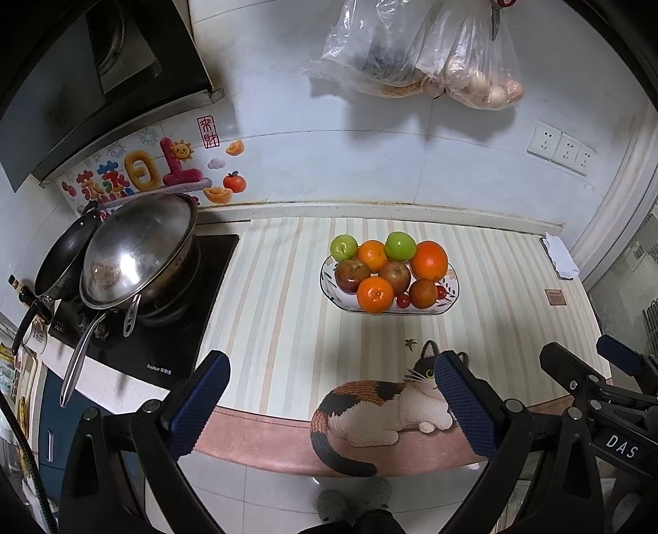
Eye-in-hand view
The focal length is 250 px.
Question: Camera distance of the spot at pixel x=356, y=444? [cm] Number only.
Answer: 32

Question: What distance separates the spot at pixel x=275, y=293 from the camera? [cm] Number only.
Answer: 50

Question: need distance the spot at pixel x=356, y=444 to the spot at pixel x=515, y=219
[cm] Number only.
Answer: 69

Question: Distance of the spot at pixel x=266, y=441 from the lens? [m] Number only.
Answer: 0.33

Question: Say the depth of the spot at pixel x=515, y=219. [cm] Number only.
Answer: 56

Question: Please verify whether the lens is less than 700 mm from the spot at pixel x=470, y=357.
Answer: yes

